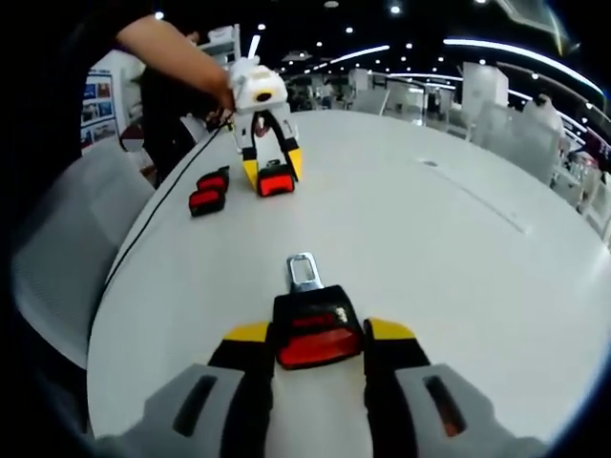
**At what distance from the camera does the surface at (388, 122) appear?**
~86.2 centimetres

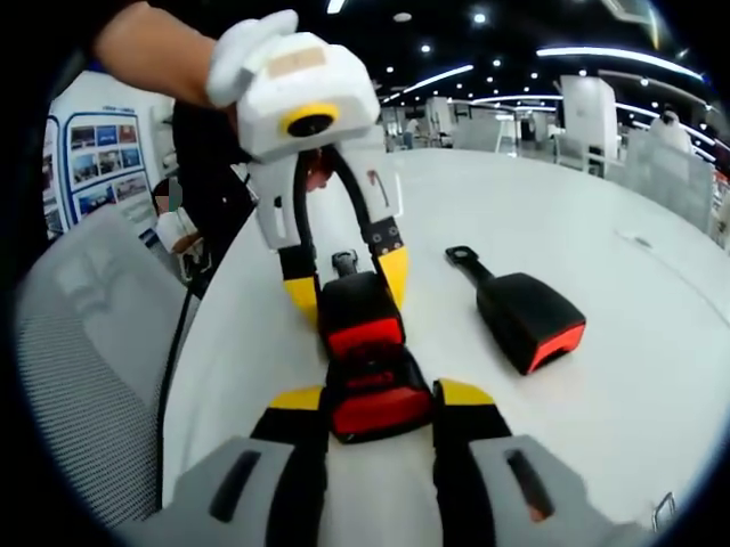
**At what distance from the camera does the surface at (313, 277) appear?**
~15.6 centimetres

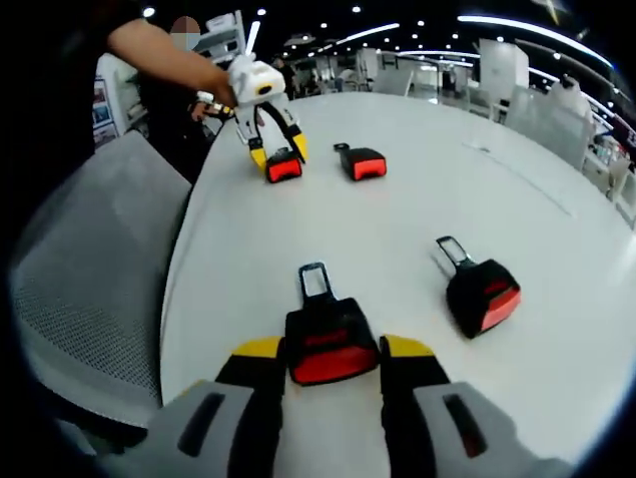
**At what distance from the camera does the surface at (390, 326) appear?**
~12.7 centimetres

